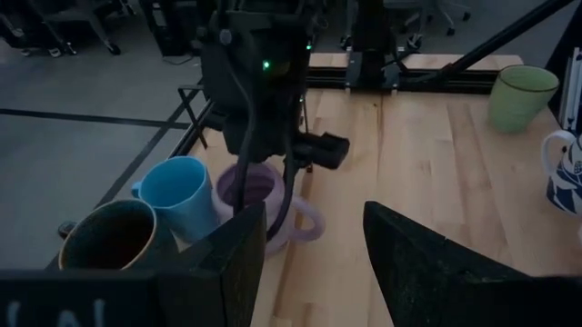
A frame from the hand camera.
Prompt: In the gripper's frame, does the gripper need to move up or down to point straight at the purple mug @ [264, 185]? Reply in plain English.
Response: To aim directly at the purple mug @ [264, 185], the end effector must shift, in its own frame, down.

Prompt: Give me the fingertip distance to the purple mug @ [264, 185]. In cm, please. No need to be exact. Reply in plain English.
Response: From the fingertips, the distance to the purple mug @ [264, 185] comes to 27cm.

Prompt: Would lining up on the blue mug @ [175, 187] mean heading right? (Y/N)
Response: N

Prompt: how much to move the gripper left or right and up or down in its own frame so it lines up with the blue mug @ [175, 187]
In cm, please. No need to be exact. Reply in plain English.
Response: To center the blue mug @ [175, 187] on the tool axis, the gripper moves 18cm to the left and 11cm down.

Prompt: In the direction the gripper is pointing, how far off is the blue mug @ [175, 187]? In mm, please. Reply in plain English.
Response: Moving straight along its axis, the tool tip reaches the level of the blue mug @ [175, 187] after 283mm.

